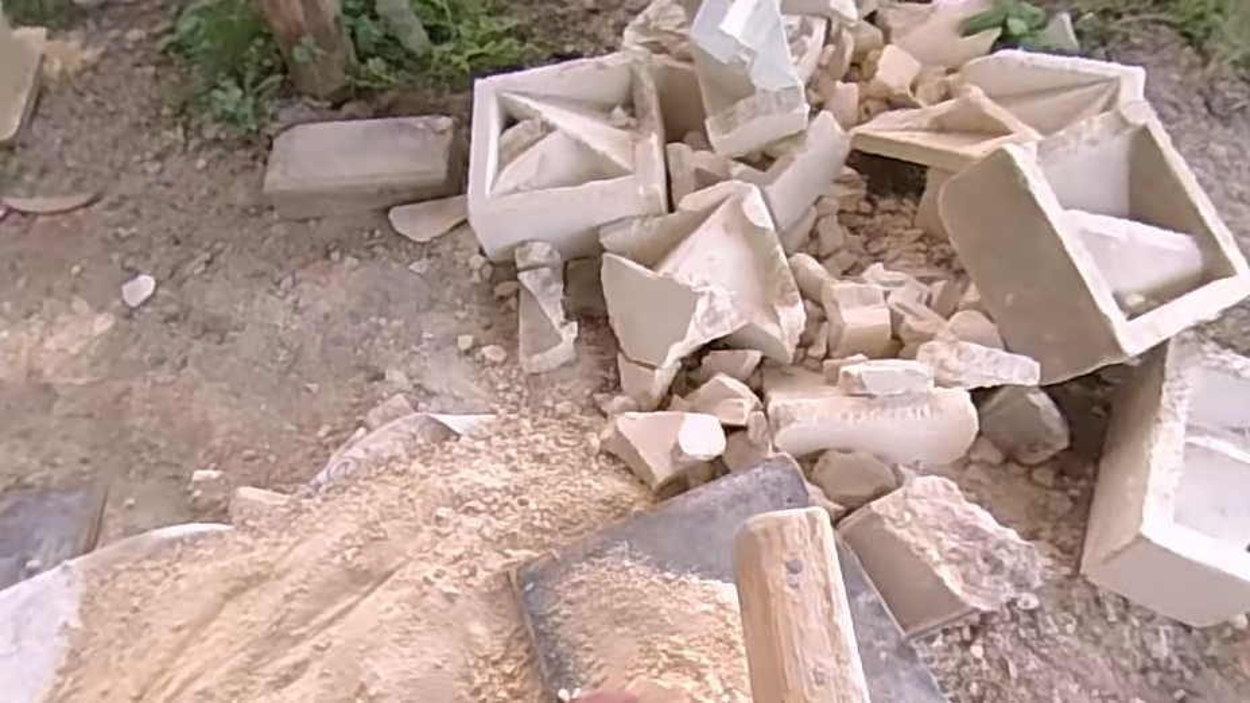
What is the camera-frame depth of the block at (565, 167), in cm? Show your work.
Edges: (568, 60), (568, 259)
Real size across the view ≈ 21.5 cm
Size in the image = 259 - 60 = 199 px
Focal length ≈ 820 px
Distance from the camera = focal length × real size / size in the image = 820 × 21.5 / 199 = 88.6 cm
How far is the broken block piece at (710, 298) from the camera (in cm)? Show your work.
Edges: (608, 321), (787, 259)
Real size across the view ≈ 18.0 cm
Size in the image = √((787 - 608)² + (321 - 259)²) = 189 px
Distance from the camera = focal length × real size / size in the image = 820 × 18.0 / 189 = 78.1 cm
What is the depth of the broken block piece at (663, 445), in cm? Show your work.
Edges: (602, 447), (726, 444)
Real size across the view ≈ 10.7 cm
Size in the image = √((726 - 602)² + (447 - 444)²) = 124 px
Distance from the camera = focal length × real size / size in the image = 820 × 10.7 / 124 = 70.8 cm
